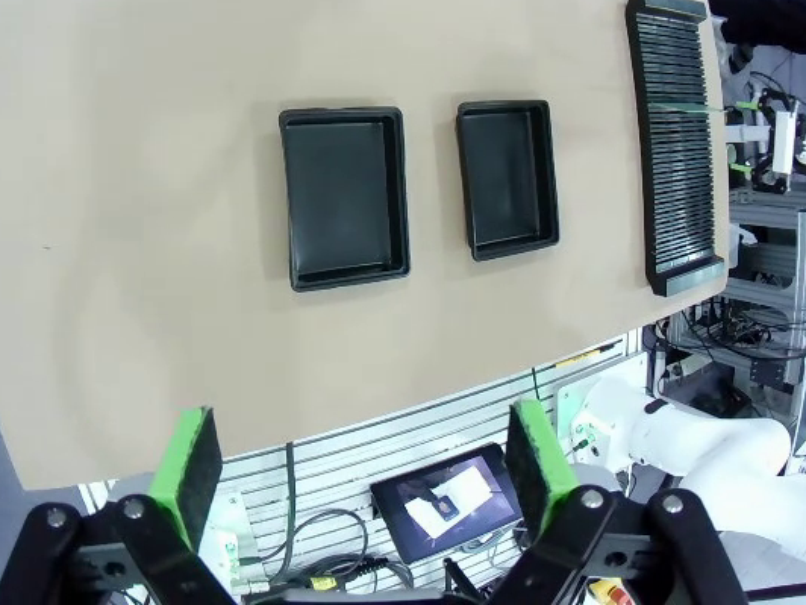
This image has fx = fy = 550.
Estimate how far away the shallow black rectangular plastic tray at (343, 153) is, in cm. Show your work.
True size ≈ 18.8 cm
Edges: (339, 109), (351, 282)
Size in pixels = √((351 - 339)² + (282 - 109)²) = 173 px
Distance from the camera = focal length × true size / size in pixels = 550 × 18.8 / 173 = 59.8 cm
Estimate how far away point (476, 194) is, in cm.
66.9
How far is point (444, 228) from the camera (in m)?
0.659
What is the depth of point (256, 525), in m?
0.763
